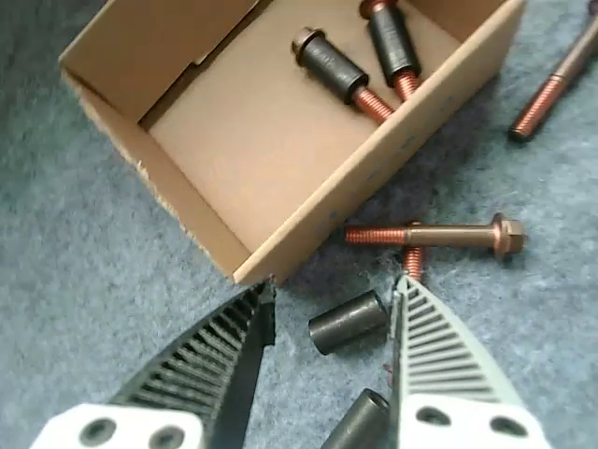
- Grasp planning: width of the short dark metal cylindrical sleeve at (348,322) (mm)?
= 15
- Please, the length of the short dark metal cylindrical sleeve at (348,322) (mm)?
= 36
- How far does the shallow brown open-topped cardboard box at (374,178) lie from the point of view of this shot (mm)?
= 189
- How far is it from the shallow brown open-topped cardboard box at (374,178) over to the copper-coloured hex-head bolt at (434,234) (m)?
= 0.036
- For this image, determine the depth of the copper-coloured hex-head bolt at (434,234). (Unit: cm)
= 18.7
